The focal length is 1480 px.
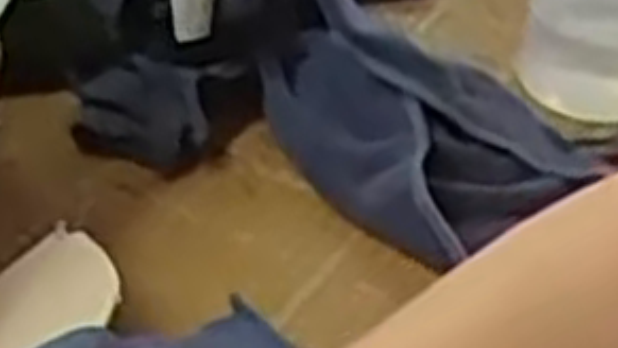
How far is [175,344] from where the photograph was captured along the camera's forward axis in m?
0.485

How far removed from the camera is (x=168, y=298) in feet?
1.689

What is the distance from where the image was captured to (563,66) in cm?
63.9

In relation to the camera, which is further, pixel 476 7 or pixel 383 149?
pixel 476 7

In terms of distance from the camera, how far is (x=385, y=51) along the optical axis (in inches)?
23.58

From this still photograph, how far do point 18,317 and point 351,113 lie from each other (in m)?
0.168

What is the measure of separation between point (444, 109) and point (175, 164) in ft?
0.359

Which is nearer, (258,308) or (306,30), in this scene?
(258,308)

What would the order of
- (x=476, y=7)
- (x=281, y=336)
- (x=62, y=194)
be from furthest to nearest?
1. (x=476, y=7)
2. (x=62, y=194)
3. (x=281, y=336)

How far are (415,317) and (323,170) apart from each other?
293 millimetres

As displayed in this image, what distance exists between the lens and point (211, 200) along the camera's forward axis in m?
0.566

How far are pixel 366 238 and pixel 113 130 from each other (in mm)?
117

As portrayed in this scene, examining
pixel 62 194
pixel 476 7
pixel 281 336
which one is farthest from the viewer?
pixel 476 7

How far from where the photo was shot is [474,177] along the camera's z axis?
0.571 meters

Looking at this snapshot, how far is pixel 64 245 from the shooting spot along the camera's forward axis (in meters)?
0.505

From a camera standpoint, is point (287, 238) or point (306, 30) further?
point (306, 30)

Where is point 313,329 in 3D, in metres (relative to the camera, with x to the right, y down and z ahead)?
(0.001, 0.053, 0.510)

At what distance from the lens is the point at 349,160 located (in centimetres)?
57.5

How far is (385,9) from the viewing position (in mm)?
677

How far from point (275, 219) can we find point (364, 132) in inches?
2.24

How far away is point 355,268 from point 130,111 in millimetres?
124

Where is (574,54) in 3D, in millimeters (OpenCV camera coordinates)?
(112, -51, 639)

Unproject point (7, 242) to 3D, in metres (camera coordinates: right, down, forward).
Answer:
(-0.111, 0.026, 0.538)
